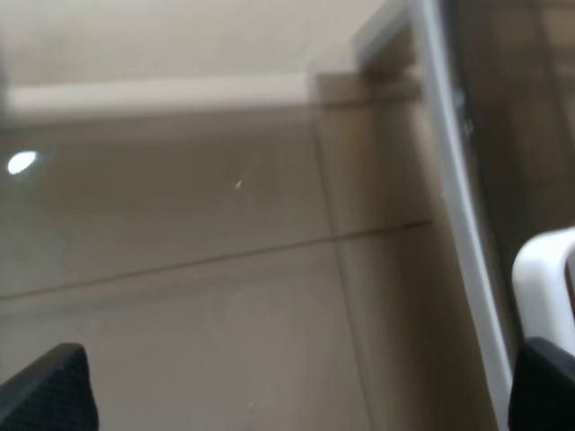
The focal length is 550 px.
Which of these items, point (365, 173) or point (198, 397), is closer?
point (198, 397)

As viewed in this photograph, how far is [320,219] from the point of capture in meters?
0.27

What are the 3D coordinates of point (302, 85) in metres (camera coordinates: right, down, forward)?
(0.006, -0.066, 0.278)

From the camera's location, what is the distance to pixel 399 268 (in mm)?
282

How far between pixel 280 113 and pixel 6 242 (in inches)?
5.32

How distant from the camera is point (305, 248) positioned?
26.7cm

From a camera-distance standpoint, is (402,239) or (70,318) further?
(402,239)

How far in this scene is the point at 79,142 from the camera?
0.778 ft

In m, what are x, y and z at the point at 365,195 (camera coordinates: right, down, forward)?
(0.039, -0.011, 0.282)

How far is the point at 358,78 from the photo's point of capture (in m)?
0.29

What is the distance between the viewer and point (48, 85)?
0.23 metres

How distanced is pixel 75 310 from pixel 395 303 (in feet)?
0.50

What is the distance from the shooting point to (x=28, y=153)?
0.23 meters

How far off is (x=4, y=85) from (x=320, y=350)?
0.592 feet

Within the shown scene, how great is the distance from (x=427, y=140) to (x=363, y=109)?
4.1 centimetres

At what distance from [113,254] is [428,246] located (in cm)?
15.8

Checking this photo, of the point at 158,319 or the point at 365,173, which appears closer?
the point at 158,319

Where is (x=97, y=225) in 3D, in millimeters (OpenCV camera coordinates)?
(-82, 4, 235)

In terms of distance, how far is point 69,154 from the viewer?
235mm

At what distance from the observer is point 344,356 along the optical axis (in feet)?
0.87

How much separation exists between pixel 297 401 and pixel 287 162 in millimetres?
113
